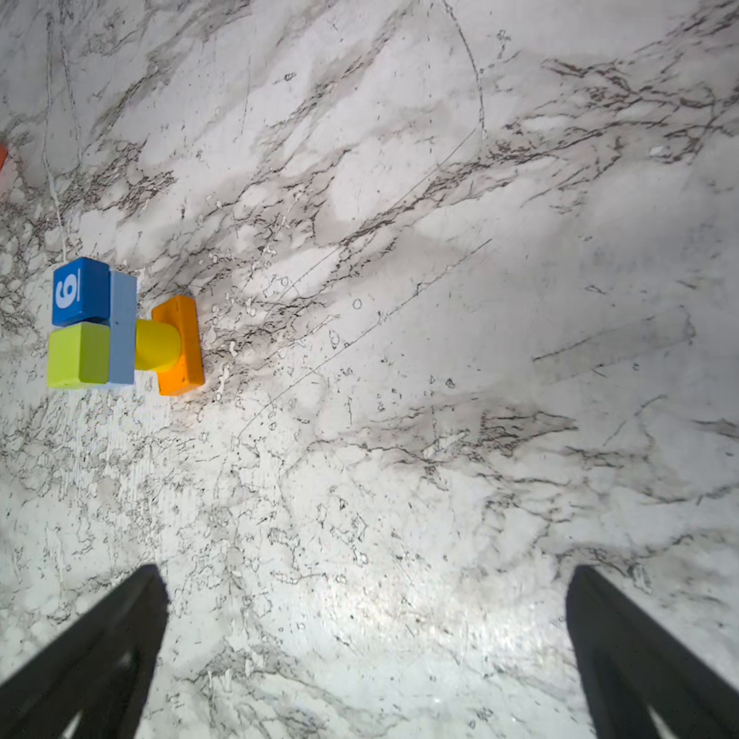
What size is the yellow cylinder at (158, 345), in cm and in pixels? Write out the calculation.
Physical size ~ 2.8 cm
Opposite edges: (157, 371), (159, 323)
Apparent size = sqrt((159 - 157)**2 + (371 - 323)**2) = 48 px
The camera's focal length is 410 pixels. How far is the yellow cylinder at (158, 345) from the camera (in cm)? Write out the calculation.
Depth = focal length * physical size / apparent size = 410 * 2.8 / 48 = 23.9 cm
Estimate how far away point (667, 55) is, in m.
0.170
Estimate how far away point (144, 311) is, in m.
0.311
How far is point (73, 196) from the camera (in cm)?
37.5
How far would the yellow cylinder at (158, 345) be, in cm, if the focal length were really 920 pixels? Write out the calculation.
Depth = focal length * physical size / apparent size = 920 * 2.8 / 48 = 53.7 cm
